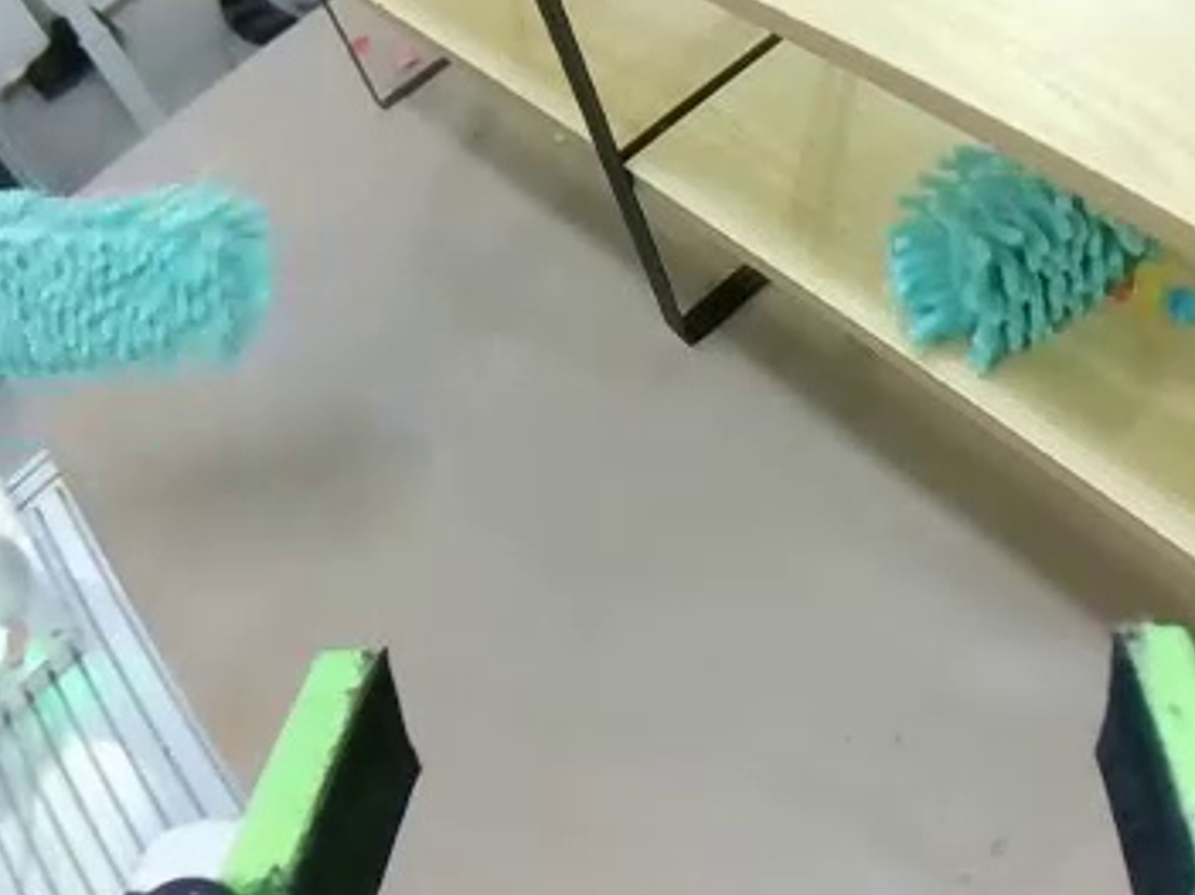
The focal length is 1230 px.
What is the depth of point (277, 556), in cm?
76.8
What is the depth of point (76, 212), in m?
0.62
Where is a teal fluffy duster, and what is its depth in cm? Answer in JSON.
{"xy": [995, 256], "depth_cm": 51.3}
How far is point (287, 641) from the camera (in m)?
0.73
